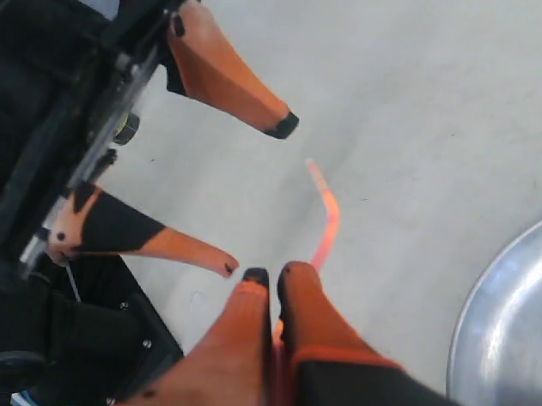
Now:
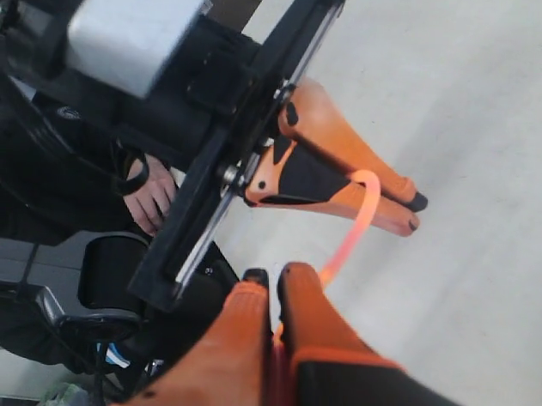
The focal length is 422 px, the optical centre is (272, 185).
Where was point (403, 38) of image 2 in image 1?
[322, 64]
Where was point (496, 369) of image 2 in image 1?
hidden
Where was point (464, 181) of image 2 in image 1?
[377, 201]
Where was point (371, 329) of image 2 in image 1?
hidden
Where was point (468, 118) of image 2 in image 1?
[380, 141]
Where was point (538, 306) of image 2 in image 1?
[443, 319]
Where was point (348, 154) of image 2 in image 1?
moved
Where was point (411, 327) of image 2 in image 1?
hidden
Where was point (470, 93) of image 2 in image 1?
[381, 117]
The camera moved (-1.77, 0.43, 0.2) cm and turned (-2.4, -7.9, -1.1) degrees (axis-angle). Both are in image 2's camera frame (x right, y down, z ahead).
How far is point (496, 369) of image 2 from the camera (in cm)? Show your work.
In image 1: hidden, so can't triangulate
Depth by eye: about 29.3 cm
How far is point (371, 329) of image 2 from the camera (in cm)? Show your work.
In image 1: hidden, so can't triangulate
Depth by eye: about 37.1 cm
